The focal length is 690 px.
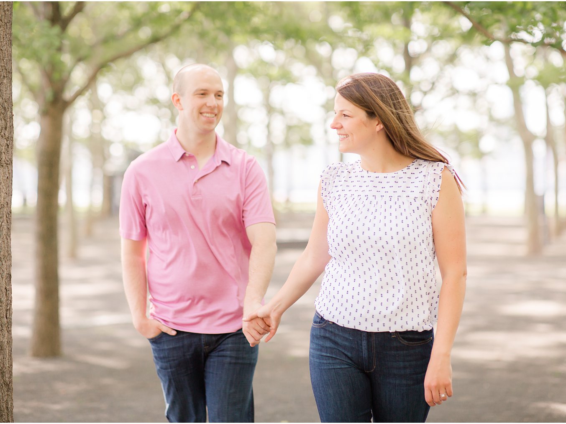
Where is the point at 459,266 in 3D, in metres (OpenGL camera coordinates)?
(0.68, -0.21, -2.68)

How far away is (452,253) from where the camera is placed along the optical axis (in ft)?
8.78

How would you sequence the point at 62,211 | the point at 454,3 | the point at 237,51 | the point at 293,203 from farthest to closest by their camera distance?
the point at 293,203, the point at 62,211, the point at 237,51, the point at 454,3

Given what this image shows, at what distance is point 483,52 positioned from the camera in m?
21.5

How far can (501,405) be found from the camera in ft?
20.3

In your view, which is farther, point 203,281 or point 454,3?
point 454,3

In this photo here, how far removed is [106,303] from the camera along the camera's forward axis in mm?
12591

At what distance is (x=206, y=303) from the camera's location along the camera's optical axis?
3.46 meters

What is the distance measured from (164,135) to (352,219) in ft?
110

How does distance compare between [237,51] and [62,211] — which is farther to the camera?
[62,211]

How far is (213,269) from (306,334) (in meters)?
6.24

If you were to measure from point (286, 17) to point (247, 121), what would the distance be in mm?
28805

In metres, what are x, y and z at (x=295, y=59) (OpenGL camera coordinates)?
(0.48, 5.60, -25.44)

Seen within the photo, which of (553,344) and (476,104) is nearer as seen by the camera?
(553,344)

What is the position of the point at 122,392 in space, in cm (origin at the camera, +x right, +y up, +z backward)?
(-158, -178, -681)

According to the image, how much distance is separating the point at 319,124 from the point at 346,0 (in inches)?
978

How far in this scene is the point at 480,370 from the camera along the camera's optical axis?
24.4ft

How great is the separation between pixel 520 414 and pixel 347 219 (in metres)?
3.96

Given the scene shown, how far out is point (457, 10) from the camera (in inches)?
236

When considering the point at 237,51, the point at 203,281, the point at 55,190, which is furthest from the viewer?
the point at 237,51

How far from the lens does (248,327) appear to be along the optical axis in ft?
10.8

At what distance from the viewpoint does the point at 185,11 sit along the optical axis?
827 cm

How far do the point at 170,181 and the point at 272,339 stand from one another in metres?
5.92
